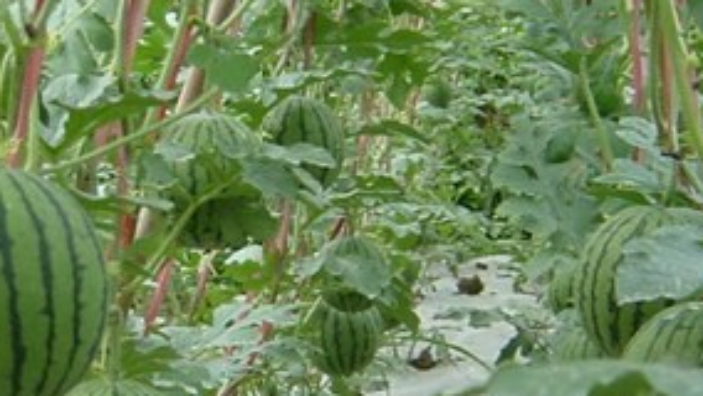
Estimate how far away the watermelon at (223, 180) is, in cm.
275.3
